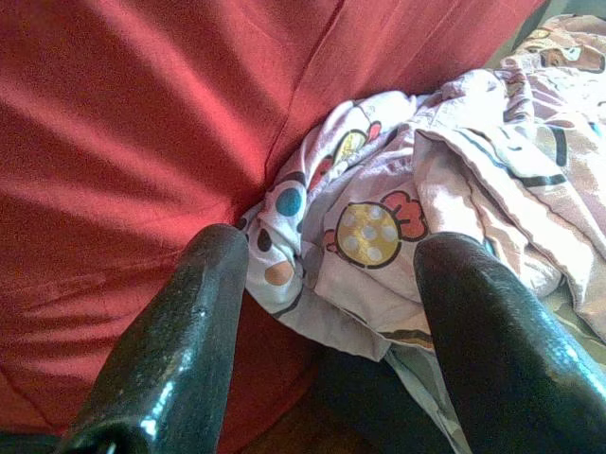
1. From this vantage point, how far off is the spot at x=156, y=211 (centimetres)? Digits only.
26.3
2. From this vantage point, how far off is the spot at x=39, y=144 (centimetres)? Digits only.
17.0
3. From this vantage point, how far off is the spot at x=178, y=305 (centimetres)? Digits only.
6.5
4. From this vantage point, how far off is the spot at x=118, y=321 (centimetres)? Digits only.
32.0
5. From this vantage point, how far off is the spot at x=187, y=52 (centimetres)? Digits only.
19.0
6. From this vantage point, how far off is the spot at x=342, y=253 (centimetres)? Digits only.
37.5
